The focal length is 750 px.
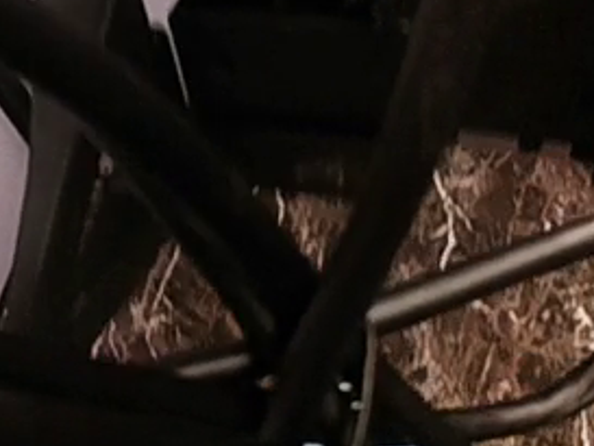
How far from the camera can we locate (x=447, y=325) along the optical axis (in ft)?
1.928

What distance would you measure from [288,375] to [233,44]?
10.4cm

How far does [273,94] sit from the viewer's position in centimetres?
16.1

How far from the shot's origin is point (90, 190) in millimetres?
123

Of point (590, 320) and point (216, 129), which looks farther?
point (590, 320)

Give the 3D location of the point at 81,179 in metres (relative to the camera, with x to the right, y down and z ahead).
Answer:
(-0.036, -0.007, 0.122)

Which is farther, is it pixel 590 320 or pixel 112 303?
pixel 590 320

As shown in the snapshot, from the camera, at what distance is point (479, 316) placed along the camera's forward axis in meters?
0.583

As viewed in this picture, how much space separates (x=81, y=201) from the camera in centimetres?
12.2

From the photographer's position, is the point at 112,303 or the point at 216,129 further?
the point at 216,129

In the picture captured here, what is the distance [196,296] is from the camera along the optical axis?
701 mm

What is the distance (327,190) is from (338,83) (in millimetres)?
27

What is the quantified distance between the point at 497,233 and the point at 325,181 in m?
0.487

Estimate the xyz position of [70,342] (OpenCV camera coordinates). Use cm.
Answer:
(-3.9, 2.1, 12.4)

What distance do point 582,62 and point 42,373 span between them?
11.4 cm

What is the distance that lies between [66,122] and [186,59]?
4.4cm

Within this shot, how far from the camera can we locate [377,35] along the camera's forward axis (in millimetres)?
149

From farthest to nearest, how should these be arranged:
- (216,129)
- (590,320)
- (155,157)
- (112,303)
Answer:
(590,320) > (216,129) > (112,303) > (155,157)

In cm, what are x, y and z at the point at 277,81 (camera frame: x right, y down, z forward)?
(-0.4, -3.0, 15.9)

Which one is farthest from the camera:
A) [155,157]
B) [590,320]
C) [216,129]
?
[590,320]

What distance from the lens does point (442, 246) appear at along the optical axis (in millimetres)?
640

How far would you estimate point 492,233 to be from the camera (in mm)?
629
